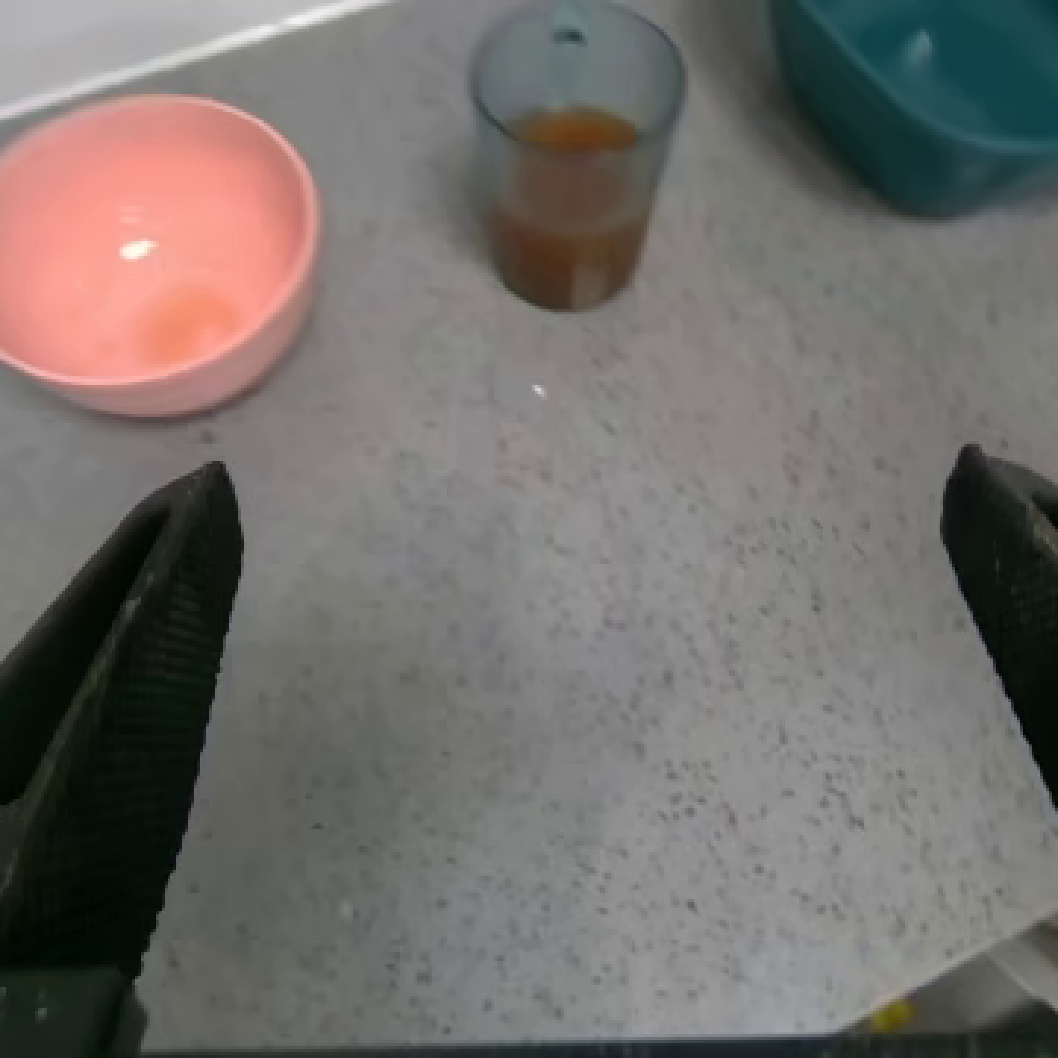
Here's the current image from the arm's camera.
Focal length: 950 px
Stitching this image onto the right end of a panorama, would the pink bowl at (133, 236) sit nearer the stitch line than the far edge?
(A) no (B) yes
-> B
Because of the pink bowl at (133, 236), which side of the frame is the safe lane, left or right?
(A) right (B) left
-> A
